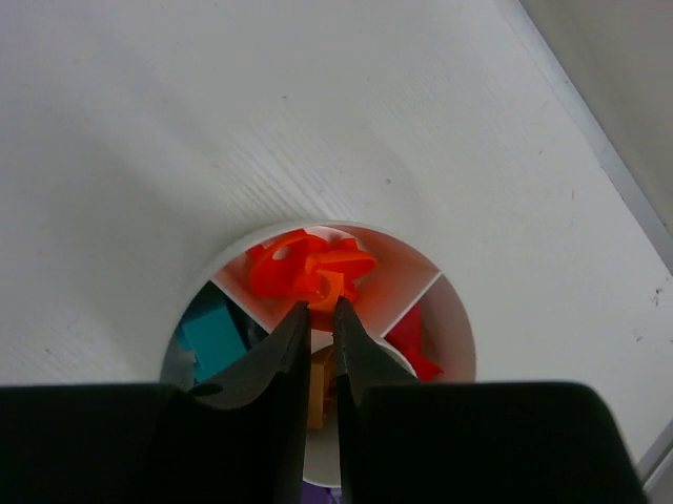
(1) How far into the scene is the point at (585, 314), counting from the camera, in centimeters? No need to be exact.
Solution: Somewhere near 34 cm.
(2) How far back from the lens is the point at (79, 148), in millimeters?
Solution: Approximately 230 mm.
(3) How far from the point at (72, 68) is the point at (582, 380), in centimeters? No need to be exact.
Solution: It's about 43 cm.
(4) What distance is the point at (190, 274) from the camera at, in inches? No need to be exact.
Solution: Close to 10 in.
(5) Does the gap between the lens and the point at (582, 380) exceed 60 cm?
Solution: No.
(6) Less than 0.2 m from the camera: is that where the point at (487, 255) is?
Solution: No.
